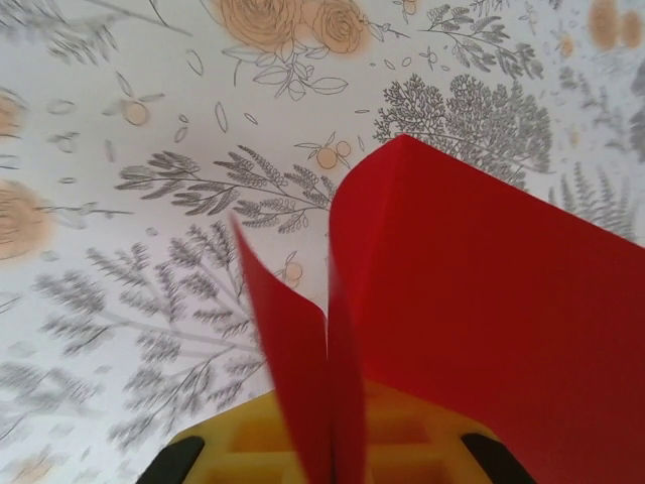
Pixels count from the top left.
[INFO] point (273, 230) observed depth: 7.5 inches
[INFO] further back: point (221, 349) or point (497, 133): point (497, 133)
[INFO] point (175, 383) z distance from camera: 6.9 inches
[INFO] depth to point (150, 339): 6.7 inches
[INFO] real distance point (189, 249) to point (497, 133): 8.2 inches
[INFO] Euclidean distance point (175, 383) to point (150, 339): 0.9 inches
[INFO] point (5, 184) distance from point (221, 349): 4.2 inches
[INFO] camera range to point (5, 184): 5.6 inches
